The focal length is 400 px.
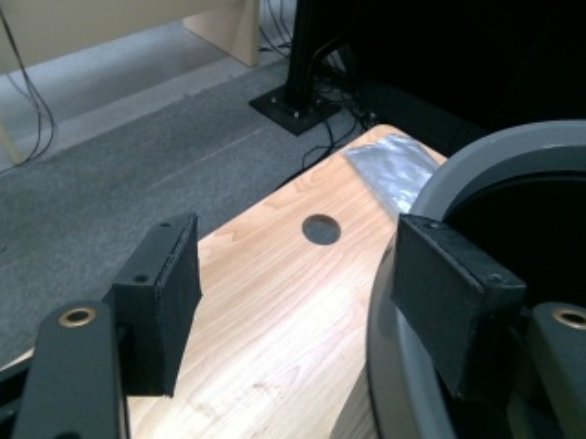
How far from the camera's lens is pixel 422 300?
0.093 m

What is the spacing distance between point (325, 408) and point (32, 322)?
1012 millimetres

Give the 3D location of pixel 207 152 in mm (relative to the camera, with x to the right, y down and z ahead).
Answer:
(-337, -263, 1546)

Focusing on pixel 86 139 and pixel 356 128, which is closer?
pixel 86 139

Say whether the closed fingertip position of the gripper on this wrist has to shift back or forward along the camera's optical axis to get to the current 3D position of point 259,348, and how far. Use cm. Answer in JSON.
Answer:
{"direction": "forward", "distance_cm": 28.6}

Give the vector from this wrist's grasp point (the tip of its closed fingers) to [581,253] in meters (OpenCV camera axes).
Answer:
(0.165, 0.012, 0.126)

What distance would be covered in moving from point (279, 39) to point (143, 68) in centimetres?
74.0

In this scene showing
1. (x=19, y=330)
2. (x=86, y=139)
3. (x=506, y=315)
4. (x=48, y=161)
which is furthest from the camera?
(x=86, y=139)

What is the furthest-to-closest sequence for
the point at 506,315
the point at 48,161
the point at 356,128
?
the point at 356,128, the point at 48,161, the point at 506,315

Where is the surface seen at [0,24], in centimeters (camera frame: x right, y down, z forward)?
(-87.8, -58.8, 112.0)

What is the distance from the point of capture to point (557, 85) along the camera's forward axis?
3.730 feet

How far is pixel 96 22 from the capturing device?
1337 millimetres

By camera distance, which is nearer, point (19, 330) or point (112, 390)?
point (112, 390)

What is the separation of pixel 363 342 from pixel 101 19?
145.7 centimetres

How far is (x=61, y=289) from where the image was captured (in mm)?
1113

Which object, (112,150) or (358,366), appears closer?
(358,366)

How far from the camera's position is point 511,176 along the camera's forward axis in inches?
8.64

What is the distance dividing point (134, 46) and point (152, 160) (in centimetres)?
92.4

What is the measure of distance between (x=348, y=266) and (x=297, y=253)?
6.2 cm

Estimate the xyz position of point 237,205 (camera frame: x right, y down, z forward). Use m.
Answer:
(-0.197, -0.048, 1.384)

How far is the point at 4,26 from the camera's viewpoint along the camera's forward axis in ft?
3.695

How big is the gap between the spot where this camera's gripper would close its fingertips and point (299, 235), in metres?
0.384

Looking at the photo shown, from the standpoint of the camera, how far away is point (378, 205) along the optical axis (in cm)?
54.4

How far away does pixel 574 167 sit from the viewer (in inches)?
8.77

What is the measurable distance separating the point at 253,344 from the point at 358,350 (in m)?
0.106

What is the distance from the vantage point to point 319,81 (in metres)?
1.867

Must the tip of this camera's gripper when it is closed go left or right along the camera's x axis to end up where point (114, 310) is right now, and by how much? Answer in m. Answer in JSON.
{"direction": "left", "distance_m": 0.033}
